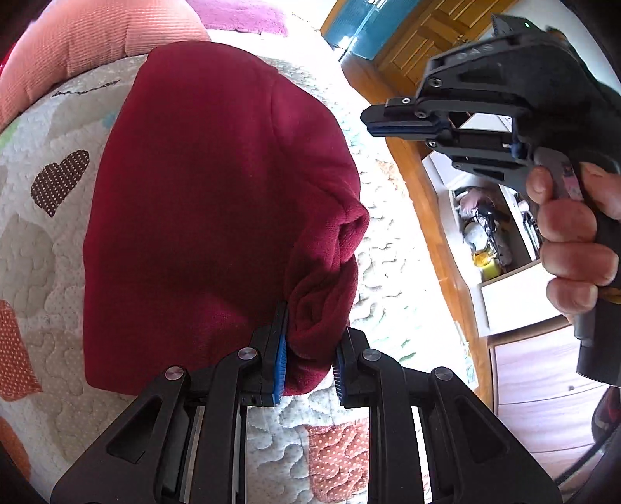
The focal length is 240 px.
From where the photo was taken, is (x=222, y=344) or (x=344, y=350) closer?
(x=344, y=350)

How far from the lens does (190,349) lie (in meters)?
0.109

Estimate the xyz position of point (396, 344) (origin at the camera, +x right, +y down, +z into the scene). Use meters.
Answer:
(0.090, 0.092, 0.215)

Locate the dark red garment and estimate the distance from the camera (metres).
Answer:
[217, 202], 0.136 metres

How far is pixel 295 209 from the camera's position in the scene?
144 millimetres

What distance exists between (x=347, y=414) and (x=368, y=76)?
2607 mm

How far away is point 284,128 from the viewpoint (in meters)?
0.148

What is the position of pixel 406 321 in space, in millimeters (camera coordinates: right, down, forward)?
(106, 74, 231)

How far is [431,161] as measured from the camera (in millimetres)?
1299

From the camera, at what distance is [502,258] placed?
3.498 feet

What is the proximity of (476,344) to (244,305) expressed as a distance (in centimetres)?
148.0

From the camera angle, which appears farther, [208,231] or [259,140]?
[259,140]

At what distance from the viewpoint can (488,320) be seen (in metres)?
1.054

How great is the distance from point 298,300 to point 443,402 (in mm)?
77

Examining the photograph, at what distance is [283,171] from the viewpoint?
0.150 m

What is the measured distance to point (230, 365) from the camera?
7.2 cm

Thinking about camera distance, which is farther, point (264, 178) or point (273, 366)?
point (264, 178)

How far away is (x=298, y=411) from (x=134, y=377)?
0.123 meters
